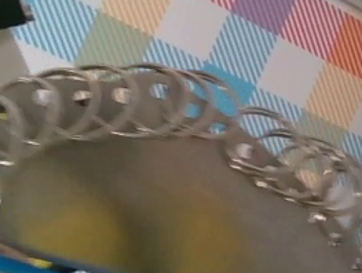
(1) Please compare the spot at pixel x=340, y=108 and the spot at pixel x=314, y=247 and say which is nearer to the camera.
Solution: The spot at pixel x=314, y=247.
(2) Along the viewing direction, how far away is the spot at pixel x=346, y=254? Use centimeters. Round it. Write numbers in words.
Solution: Fourteen centimetres.
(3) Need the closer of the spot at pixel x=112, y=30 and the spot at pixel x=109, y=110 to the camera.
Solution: The spot at pixel x=109, y=110.
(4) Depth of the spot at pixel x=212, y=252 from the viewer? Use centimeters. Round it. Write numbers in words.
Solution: Thirteen centimetres.
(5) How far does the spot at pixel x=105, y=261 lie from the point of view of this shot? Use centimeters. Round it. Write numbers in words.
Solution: Thirteen centimetres.
